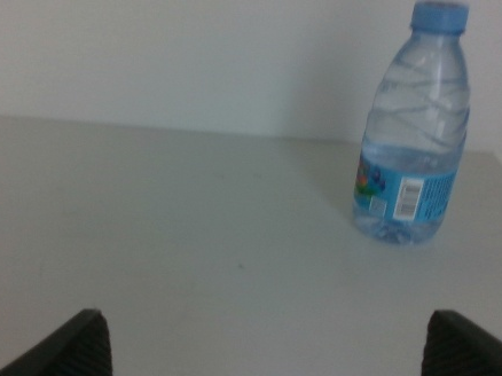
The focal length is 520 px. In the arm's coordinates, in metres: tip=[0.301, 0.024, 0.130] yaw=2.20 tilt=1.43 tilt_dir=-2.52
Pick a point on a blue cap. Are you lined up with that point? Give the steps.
Blue cap: at (439, 16)
Where the gripper would land if it went straight down: below the image
Offset right in the image ~ 0.104 m
Offset up in the image ~ 0.228 m
Image right, in the arm's axes = (cos(yaw), sin(yaw)) = (cos(2.20), sin(2.20)) = (-0.589, 0.808)
Image up, in the arm's axes = (-sin(yaw), cos(yaw)) = (-0.808, -0.589)
Move = offset right * image right + offset up * image up = 0.104 * (-0.589, 0.808) + 0.228 * (-0.808, -0.589) = (-0.245, -0.050) m
New position = tip + move = (0.301, 0.024) + (-0.245, -0.050) = (0.056, -0.026) m
Distance to move = sqrt((-0.245)**2 + (-0.050)**2) = 0.250 m
Lined up (within 0.02 m)? 0.250 >= 0.02, so no
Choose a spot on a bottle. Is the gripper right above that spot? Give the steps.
Bottle: at (414, 139)
Where the gripper would land if it went straight down: below the image
Offset right in the image ~ 0.104 m
Offset up in the image ~ 0.223 m
Image right, in the arm's axes = (cos(yaw), sin(yaw)) = (cos(2.20), sin(2.20)) = (-0.589, 0.808)
Image up, in the arm's axes = (-sin(yaw), cos(yaw)) = (-0.808, -0.589)
Move = offset right * image right + offset up * image up = 0.104 * (-0.589, 0.808) + 0.223 * (-0.808, -0.589) = (-0.241, -0.047) m
New position = tip + move = (0.301, 0.024) + (-0.241, -0.047) = (0.060, -0.023) m
Distance to move = sqrt((-0.241)**2 + (-0.047)**2) = 0.246 m
Lined up (within 0.02 m)? 0.246 >= 0.02, so no
